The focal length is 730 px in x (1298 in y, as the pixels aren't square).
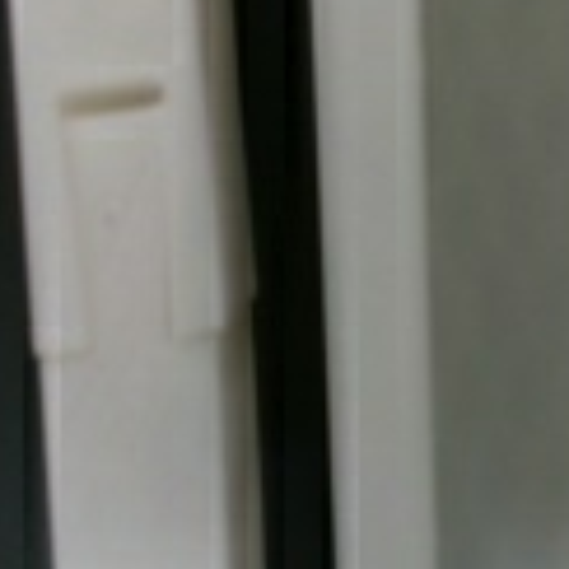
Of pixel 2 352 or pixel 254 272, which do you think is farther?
pixel 2 352

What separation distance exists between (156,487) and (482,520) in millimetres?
37

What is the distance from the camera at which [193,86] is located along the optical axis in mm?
83

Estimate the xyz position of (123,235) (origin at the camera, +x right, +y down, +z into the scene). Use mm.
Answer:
(-18, -3, 84)

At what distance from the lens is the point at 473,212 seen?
0.262ft

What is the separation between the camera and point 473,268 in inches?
3.15

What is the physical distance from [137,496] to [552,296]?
0.048m

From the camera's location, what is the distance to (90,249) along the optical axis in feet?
0.276

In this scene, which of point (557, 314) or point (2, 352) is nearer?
point (557, 314)

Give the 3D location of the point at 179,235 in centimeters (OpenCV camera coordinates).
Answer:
(-1.2, -0.3, 8.4)

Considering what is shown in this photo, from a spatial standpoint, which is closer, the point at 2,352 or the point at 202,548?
the point at 202,548

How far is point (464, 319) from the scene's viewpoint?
0.263 feet

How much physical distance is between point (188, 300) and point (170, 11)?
0.059 feet

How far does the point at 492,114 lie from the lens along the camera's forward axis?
7.9cm

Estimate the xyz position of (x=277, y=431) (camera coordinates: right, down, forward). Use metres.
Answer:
(-0.001, 0.010, 0.086)

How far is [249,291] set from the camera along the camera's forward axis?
85 mm

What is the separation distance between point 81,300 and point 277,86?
26mm

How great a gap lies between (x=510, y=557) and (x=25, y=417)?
74 millimetres

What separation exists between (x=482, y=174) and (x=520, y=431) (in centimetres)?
1.7

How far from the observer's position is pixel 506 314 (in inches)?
3.14

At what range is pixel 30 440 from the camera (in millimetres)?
116
